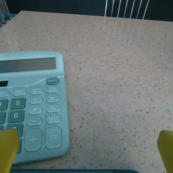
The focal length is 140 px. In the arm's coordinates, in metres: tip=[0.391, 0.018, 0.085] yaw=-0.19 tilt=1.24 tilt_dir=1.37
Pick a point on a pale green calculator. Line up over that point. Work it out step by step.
Pale green calculator: pixel (21, 104)
Going straight down, the gripper lands at: (84, 168)
Gap right in the image: about -0.080 m
Gap up in the image: about 0.062 m
Image right, in the arm's axes = (cos(yaw), sin(yaw)) = (cos(-0.19), sin(-0.19)) = (0.982, -0.189)
Image up, in the arm's axes = (-sin(yaw), cos(yaw)) = (0.189, 0.982)
Move = gap right * image right + gap up * image up = -0.080 * (0.982, -0.189) + 0.062 * (0.189, 0.982) = (-0.067, 0.076) m
New position = tip + move = (0.391, 0.018) + (-0.067, 0.076) = (0.324, 0.094) m
Length of the move = sqrt((-0.067)^2 + 0.076^2) = 0.101 m
Lined up to begin with (within 0.02 m)? 0.101 >= 0.02, so no
